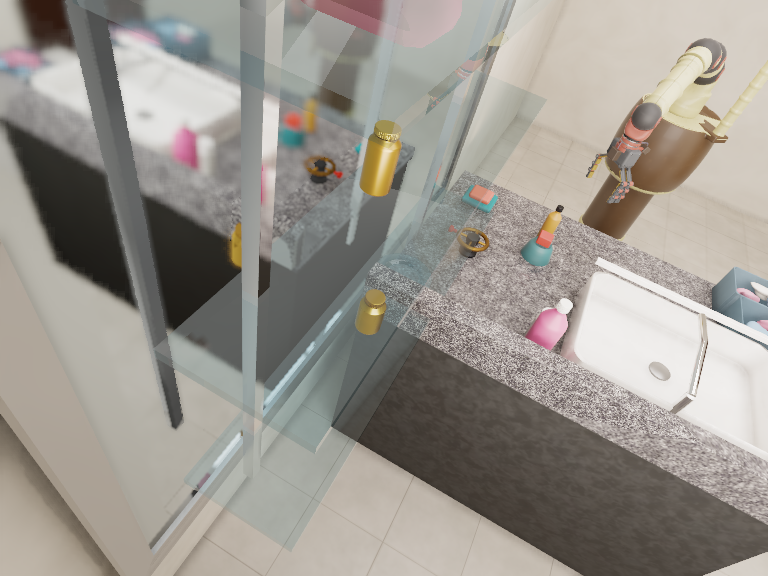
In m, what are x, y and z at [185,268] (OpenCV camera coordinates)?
(-0.323, -0.032, 0.793)

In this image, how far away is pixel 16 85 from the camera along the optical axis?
0.426m

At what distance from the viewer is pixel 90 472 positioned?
0.794 meters

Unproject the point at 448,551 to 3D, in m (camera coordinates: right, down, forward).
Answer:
(0.253, 1.034, 1.915)

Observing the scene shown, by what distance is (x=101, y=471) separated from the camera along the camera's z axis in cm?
82.3

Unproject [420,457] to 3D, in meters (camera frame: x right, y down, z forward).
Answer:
(0.148, 0.687, 1.977)

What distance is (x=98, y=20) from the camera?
46.6 centimetres

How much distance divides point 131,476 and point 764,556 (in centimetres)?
263.8

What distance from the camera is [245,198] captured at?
0.629 m

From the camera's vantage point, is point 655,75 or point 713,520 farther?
point 655,75

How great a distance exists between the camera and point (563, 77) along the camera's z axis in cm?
433.5

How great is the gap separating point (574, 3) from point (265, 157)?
436.6 centimetres

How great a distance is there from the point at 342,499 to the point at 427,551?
385mm

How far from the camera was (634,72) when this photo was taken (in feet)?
13.360

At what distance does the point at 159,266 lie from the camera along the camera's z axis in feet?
2.391

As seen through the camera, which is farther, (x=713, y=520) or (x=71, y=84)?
(x=713, y=520)

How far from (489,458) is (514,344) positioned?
625mm

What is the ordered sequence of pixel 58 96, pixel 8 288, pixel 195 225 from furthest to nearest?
pixel 195 225 → pixel 8 288 → pixel 58 96

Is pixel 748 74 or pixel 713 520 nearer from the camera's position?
pixel 713 520

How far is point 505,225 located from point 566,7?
3.071 m

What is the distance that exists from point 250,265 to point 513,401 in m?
1.078

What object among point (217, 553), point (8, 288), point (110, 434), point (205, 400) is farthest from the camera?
point (217, 553)

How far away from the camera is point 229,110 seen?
2.313 feet
